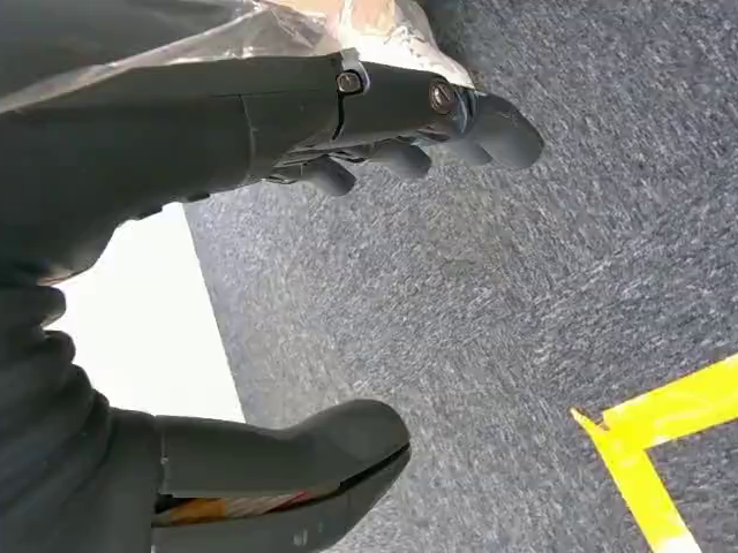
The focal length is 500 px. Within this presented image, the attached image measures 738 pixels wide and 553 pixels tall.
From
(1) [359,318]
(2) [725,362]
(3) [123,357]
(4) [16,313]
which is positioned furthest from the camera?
(3) [123,357]

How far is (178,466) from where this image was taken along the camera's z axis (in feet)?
0.86

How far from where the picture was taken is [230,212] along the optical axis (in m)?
1.57

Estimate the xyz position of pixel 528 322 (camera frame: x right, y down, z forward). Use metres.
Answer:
(0.243, 0.069, 0.747)

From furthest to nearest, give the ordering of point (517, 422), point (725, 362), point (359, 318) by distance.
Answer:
point (359, 318), point (517, 422), point (725, 362)

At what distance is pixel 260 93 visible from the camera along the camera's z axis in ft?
0.96

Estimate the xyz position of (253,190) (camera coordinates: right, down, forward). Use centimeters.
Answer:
(-32.3, -24.2, 143.6)

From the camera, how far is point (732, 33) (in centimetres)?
51.6

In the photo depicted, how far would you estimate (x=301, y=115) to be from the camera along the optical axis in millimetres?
309

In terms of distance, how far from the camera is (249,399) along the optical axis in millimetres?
1601

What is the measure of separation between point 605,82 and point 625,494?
0.54 m

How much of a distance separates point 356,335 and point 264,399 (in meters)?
0.55

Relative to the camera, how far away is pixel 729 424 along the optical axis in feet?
1.77

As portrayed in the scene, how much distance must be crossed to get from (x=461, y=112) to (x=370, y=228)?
620 millimetres

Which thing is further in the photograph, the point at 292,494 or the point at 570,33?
the point at 570,33

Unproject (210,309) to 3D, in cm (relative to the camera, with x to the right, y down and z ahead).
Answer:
(-55.4, 11.6, 179.7)

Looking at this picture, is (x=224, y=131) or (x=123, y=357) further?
(x=123, y=357)

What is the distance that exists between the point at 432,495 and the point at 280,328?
632mm

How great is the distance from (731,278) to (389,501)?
80.5 cm

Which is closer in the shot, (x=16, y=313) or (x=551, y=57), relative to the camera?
(x=16, y=313)

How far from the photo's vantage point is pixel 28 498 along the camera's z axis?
0.697ft

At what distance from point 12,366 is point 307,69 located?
0.22 m

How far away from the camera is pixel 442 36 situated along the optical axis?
0.84m
